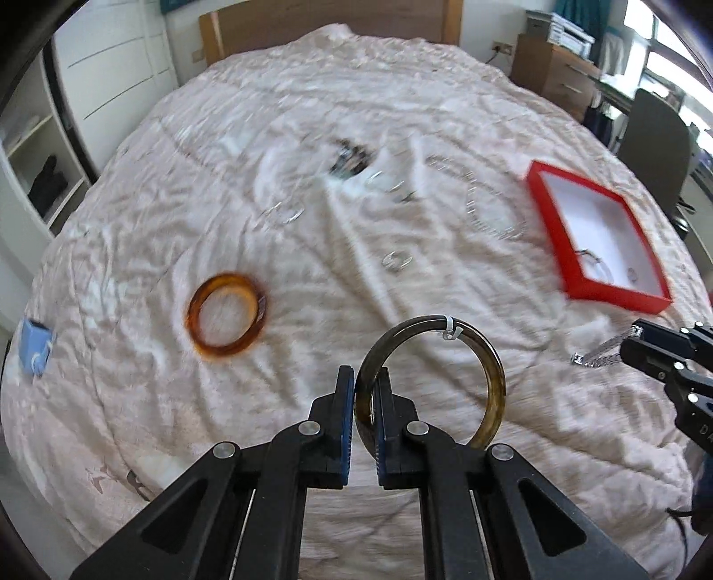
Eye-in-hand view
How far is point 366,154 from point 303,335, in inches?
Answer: 10.0 inches
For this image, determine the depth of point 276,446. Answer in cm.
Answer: 6.5 centimetres
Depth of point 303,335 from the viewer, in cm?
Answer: 21.1 centimetres
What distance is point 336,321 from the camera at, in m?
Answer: 0.214 metres
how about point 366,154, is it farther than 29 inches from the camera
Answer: no
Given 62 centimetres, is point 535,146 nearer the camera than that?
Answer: yes
